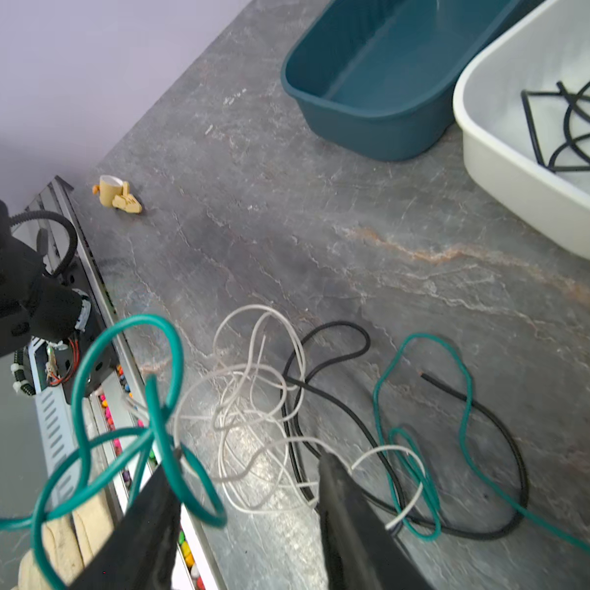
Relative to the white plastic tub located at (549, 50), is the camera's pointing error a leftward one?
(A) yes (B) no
A
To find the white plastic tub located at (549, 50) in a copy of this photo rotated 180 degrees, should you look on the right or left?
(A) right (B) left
B
